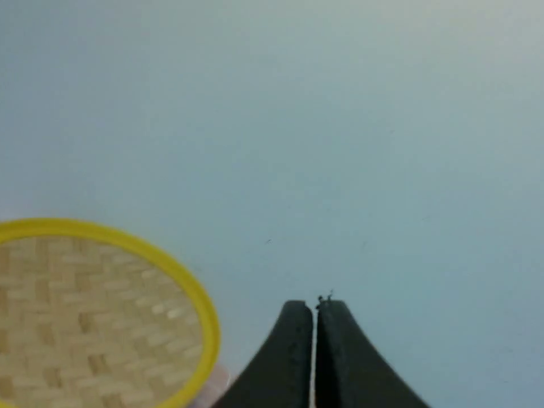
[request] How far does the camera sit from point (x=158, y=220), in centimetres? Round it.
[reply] Approximately 62 cm.
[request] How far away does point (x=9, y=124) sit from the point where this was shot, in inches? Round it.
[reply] Approximately 23 in.
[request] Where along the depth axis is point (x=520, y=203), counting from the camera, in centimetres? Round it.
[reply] Approximately 60 cm.
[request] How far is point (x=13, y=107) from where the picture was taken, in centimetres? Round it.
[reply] Approximately 59 cm.
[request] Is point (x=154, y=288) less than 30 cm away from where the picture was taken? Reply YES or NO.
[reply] NO.
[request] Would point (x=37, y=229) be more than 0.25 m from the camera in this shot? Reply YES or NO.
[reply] YES.
